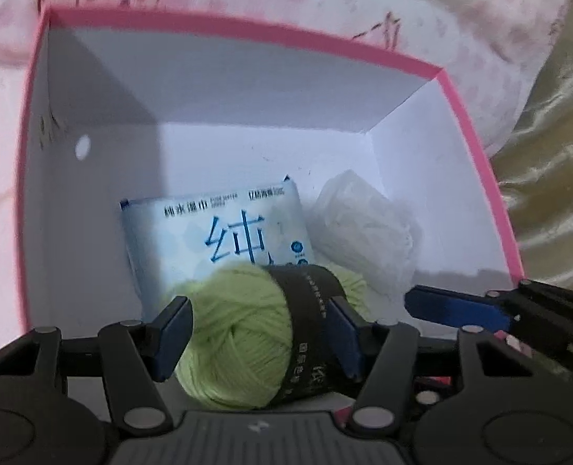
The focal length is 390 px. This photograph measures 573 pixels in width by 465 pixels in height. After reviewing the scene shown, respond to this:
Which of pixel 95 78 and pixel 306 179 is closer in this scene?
pixel 95 78

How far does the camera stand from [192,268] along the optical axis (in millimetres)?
229

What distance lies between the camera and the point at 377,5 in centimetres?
26.3

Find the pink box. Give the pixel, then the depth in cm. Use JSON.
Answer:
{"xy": [492, 185], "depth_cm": 26.1}

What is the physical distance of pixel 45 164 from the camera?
0.198m

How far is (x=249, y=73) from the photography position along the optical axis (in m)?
0.242

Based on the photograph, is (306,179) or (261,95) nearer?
(261,95)

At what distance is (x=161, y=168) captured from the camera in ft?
0.864

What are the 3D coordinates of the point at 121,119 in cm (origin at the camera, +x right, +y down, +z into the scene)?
(-11.7, -8.1, 25.3)

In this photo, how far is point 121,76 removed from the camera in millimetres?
209

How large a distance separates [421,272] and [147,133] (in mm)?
249

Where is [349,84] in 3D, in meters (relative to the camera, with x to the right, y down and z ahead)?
(0.050, -0.113, 0.282)

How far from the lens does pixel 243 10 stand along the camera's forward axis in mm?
245

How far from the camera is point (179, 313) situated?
126 millimetres

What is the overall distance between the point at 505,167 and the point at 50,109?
79.7 centimetres

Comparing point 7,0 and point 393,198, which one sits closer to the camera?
point 7,0

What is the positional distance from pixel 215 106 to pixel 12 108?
15.3 cm
